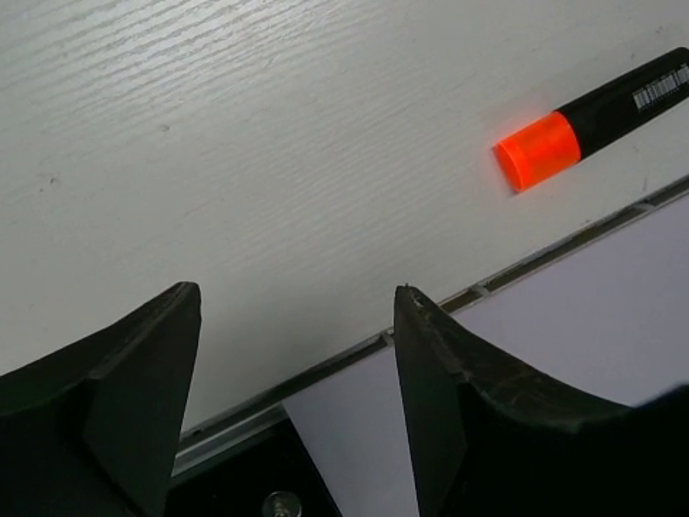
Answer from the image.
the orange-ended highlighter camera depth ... 0.263 m.
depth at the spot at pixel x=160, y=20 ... 0.237 m.
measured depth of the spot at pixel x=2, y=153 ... 0.237 m.
